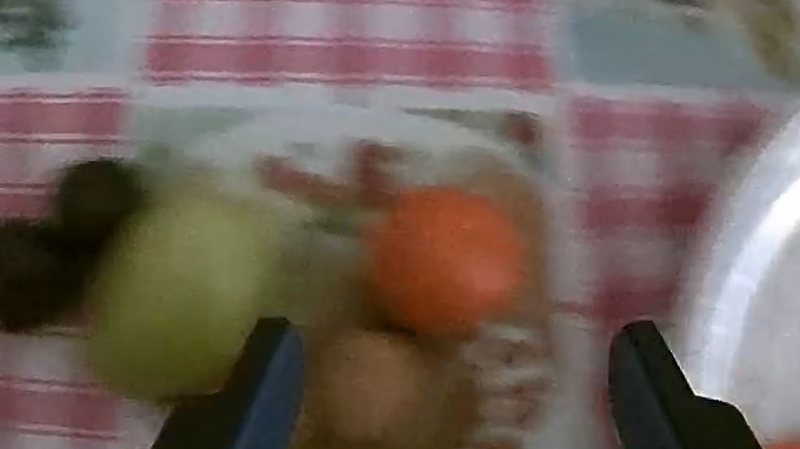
If the picture were gradually cropped from its left side, which of the small orange near (446,252) or the green fruit near (178,289) would survive longer?
The small orange.
If a crop mistakenly cut the green fruit near (178,289) out of the photo, which half was kept, left or right?
Right.
